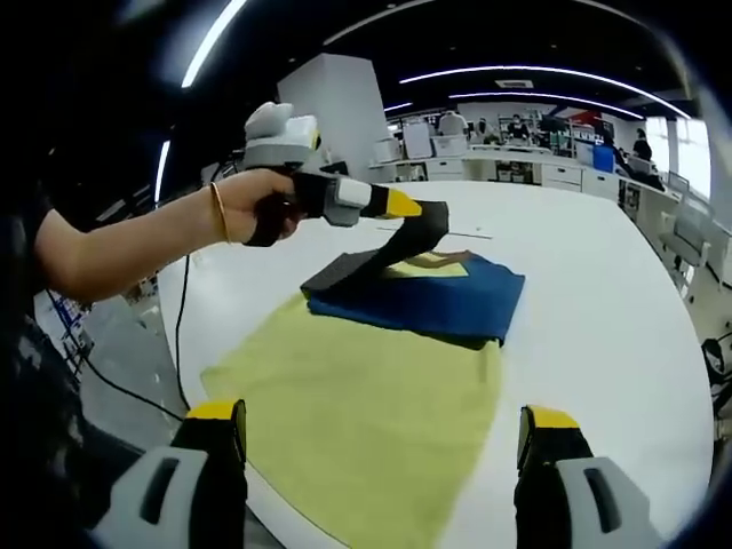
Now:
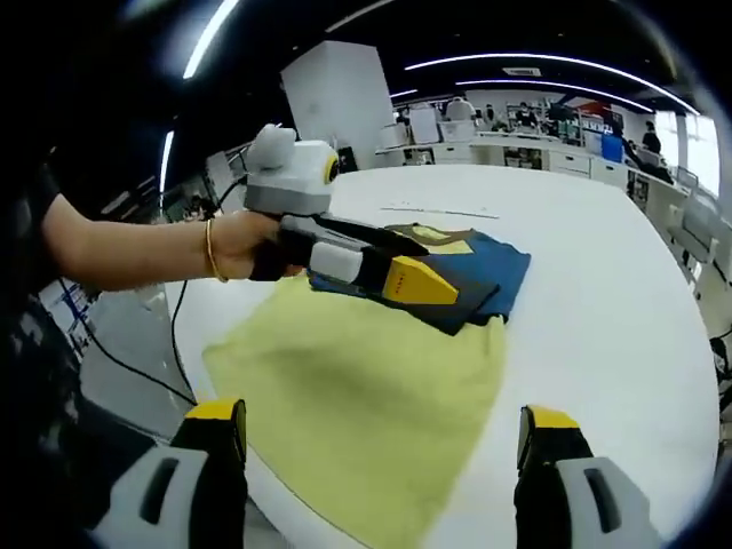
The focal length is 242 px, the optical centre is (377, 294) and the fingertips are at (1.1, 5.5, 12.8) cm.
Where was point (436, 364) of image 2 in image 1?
[435, 384]
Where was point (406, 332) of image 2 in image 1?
[405, 352]
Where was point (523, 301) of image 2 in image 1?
[518, 323]
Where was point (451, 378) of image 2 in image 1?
[450, 397]
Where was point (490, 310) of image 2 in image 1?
[486, 333]
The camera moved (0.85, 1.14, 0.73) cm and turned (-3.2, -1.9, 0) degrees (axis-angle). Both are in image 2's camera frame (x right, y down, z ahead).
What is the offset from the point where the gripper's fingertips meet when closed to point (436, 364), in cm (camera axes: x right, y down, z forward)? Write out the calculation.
In image 1: (435, 384)
Lens distortion: small
Corrected for the turn = (435, 384) rotated by (3.2, 1.9, 0) degrees = (442, 370)
Parallax in x = 442 - 436 = 6 px, too small to triangulate
Depth by eye ~ 21.5 cm
Right of the camera ~ 5.4 cm
Down from the camera ~ 6.5 cm
Offset = (right, down, depth) - fingertips = (5.4, 6.5, 21.5) - (1.1, 5.5, 12.8) = (4.3, 1.0, 8.7) cm
Is that point where the fingertips would close? no
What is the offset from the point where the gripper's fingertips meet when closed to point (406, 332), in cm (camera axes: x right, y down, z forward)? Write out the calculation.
In image 1: (405, 352)
Lens distortion: small
Corrected for the turn = (405, 352) rotated by (3.2, 1.9, 0) degrees = (413, 338)
Parallax in x = 413 - 406 = 7 px, too small to triangulate
Depth by eye ~ 25.5 cm
Right of the camera = (x - centre x) * depth / focal length = (406 - 377) * 25.5 / 242 = 3.1 cm
Down from the camera = (y - centre y) * depth / focal length = (332 - 294) * 25.5 / 242 = 4.0 cm
Offset = (right, down, depth) - fingertips = (3.1, 4.0, 25.5) - (1.1, 5.5, 12.8) = (2.0, -1.5, 12.7) cm
Is that point where the fingertips would close? no
